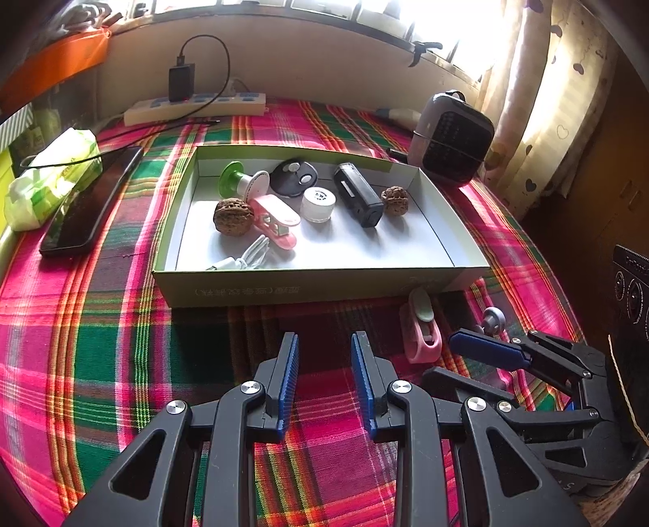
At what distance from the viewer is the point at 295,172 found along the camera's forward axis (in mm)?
205

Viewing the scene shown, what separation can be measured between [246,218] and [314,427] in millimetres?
138

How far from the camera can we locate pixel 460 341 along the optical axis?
144mm

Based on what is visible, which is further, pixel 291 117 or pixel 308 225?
pixel 291 117

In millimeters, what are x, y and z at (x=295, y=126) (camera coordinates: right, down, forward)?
(-44, -232, 336)

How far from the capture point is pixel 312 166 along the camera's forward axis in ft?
0.749

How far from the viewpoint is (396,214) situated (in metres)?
0.231

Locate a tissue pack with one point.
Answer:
(48, 178)

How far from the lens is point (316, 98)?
1.467 ft

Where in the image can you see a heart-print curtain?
(543, 101)

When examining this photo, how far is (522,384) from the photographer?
156mm

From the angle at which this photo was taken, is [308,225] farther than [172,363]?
Yes

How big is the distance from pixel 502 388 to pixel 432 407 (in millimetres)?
148

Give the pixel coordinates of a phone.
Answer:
[89, 202]

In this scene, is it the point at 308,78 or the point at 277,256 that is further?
the point at 308,78

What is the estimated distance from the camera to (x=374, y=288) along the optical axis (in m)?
0.157

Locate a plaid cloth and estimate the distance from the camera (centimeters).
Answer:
(121, 324), 11.5 centimeters

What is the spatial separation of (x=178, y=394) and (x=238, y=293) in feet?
0.218

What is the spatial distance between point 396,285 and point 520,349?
97 millimetres

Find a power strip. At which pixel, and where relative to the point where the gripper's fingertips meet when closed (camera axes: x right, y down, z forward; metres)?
(193, 104), offset (-0.204, -0.305, 0.154)

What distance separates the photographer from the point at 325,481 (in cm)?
9.6

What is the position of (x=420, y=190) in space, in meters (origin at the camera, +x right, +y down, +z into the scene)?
(0.109, -0.096, 0.255)
